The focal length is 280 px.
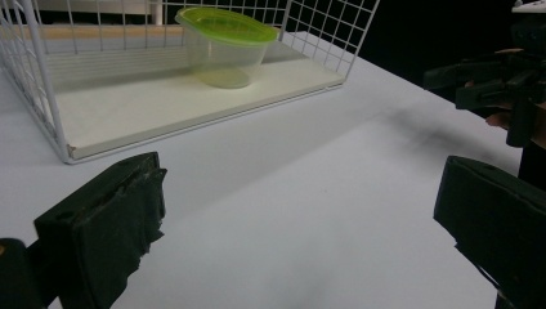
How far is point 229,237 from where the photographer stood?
187 mm

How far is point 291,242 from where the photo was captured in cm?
19.6

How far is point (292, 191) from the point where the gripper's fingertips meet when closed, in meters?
0.126

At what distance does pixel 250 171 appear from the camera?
0.797 ft

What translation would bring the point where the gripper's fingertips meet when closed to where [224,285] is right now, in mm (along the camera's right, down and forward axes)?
(-38, 68, 48)

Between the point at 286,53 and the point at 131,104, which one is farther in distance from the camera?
the point at 286,53

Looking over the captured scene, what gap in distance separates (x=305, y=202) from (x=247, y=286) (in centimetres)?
8.7

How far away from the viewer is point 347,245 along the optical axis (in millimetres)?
206

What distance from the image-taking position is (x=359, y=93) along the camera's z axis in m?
0.457

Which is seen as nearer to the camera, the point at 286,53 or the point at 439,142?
the point at 439,142

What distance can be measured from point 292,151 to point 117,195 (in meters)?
0.226

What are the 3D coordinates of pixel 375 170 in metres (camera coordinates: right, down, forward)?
(0.107, 0.017, 0.293)

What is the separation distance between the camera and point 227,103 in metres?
0.297

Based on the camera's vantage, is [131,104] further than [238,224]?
Yes

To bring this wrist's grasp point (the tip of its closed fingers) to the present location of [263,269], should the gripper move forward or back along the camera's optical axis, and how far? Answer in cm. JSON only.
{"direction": "forward", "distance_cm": 6.1}

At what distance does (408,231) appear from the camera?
9.22 inches

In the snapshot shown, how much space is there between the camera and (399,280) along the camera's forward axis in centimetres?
19.4

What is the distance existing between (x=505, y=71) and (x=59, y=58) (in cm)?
49.4

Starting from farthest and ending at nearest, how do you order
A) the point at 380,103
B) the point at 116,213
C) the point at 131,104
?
the point at 380,103, the point at 131,104, the point at 116,213

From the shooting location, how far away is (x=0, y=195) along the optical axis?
169 millimetres

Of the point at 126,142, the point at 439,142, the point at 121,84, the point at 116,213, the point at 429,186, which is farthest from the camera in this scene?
the point at 439,142

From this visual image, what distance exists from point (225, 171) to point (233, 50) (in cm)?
13.0

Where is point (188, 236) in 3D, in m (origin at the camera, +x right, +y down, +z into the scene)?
(-0.054, 0.052, 0.180)

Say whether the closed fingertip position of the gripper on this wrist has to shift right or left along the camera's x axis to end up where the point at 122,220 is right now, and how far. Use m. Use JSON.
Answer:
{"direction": "left", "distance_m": 0.045}

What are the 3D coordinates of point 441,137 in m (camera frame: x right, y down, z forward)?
(0.244, -0.026, 0.404)

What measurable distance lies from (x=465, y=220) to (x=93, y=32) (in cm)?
44.5

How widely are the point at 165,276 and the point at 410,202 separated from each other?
0.221 metres
